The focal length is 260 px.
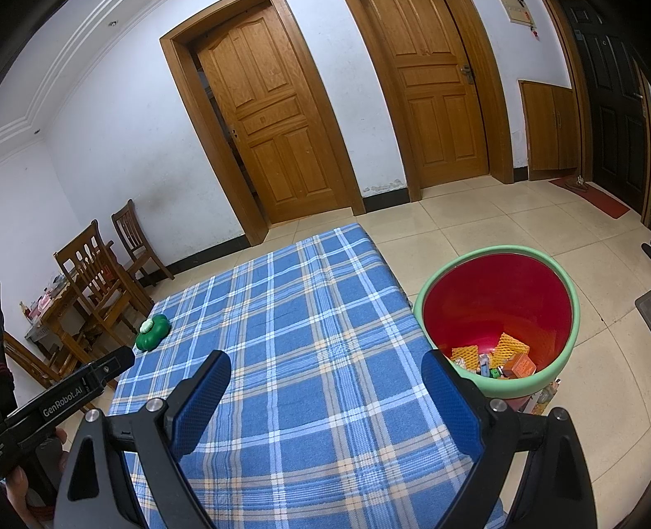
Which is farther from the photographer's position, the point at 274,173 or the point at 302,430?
the point at 274,173

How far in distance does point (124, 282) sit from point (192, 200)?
88.6 centimetres

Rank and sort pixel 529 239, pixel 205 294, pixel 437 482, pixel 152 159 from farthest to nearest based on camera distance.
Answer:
pixel 152 159, pixel 529 239, pixel 205 294, pixel 437 482

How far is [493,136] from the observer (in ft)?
5.168

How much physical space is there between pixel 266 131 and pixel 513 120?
201.1 centimetres

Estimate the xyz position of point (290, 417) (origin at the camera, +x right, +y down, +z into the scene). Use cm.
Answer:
(-3.6, 15.5, 22.4)

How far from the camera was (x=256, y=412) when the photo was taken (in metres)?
0.240

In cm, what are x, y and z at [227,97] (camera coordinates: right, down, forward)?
(-80.7, -141.3, 166.8)

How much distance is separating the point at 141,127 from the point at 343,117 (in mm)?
1647

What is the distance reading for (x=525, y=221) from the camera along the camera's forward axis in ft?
3.942

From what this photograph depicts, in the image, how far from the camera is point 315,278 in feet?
1.359

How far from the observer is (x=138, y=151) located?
158.3 cm

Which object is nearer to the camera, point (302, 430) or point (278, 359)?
point (302, 430)

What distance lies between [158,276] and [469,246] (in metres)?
2.790

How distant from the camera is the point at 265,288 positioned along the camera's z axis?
17.50 inches

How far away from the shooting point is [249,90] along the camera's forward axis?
1.626 meters

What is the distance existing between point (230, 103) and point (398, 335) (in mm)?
2207

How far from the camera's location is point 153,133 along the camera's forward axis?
151.5 cm

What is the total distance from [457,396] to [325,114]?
178.4 centimetres

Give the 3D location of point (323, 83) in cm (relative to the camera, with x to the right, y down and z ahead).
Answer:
(-1.3, -120.7, 137.4)

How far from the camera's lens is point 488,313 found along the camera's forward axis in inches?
16.13

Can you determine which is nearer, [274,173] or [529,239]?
[529,239]

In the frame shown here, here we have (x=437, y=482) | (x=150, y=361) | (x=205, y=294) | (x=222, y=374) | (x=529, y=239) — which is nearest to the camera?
(x=222, y=374)
